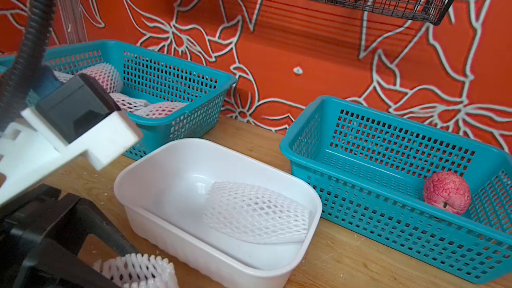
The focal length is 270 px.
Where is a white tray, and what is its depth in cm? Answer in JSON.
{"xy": [164, 185], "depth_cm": 40.8}
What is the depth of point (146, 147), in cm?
42.3
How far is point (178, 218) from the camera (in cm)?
38.1
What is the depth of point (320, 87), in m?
0.585
